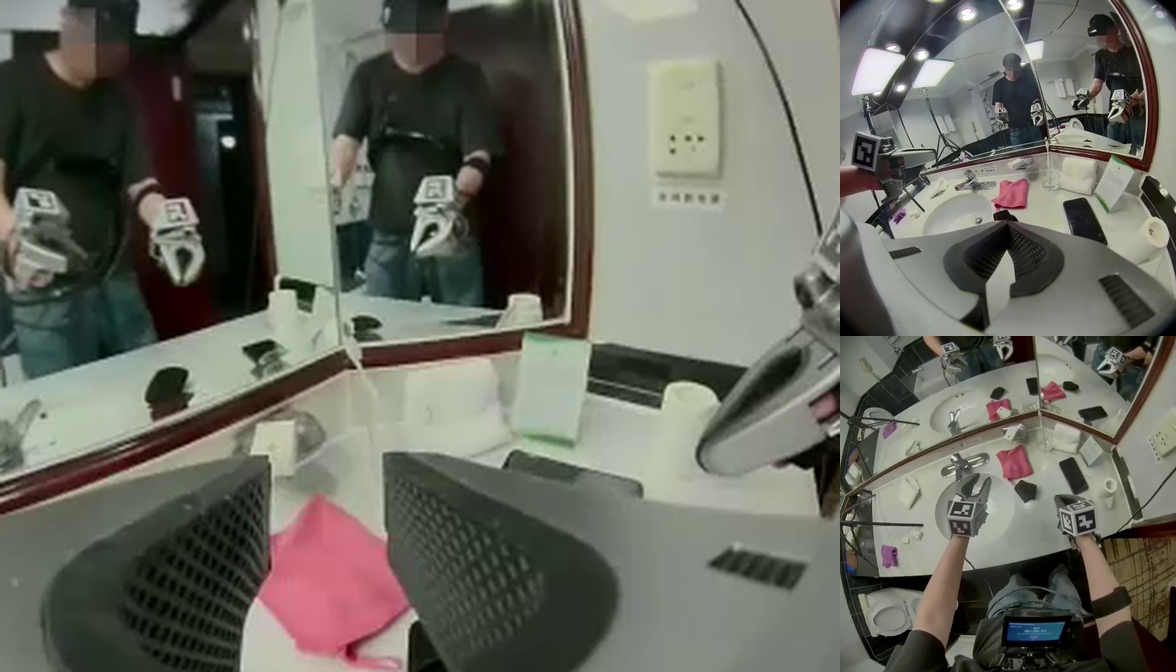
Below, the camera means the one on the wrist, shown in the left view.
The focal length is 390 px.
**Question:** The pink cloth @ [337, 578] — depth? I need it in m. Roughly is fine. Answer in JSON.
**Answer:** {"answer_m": 0.34}

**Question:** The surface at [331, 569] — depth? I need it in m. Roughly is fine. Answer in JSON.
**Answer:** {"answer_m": 0.35}

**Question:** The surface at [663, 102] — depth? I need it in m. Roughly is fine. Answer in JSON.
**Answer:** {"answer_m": 0.44}

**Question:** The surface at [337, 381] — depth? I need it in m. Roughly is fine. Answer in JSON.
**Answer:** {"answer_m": 0.54}

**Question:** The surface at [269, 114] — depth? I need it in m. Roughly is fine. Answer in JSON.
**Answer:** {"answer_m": 0.91}

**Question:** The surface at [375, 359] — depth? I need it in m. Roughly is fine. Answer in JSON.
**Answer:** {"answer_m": 0.55}

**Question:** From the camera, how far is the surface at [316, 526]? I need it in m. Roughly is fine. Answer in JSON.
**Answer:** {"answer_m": 0.40}

